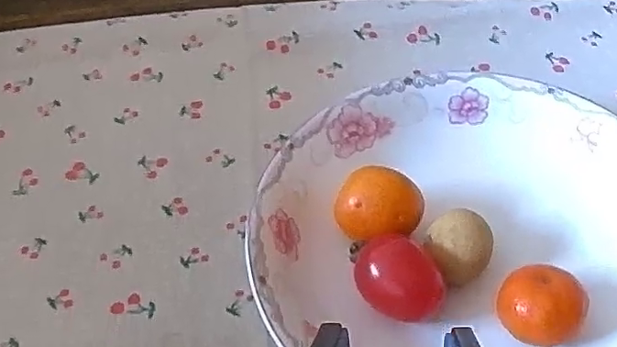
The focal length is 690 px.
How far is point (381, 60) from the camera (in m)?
0.39
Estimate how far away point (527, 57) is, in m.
0.40
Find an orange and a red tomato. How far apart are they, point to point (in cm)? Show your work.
Orange: pixel (541, 300), depth ≈ 24.9 cm
Red tomato: pixel (398, 279), depth ≈ 25.2 cm
Gap in the image plane ≈ 5.4 cm
Depth gap = 25.2 - 24.9 = 0.3 cm
Distance = sqrt(gap in the image plane^2 + depth gap^2) = sqrt(5.4^2 + 0.3^2) = 5.4 cm
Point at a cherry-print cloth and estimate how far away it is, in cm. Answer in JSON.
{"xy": [27, 229], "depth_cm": 28.8}
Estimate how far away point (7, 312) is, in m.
0.26
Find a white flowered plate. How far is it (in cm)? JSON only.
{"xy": [571, 188], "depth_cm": 31.5}
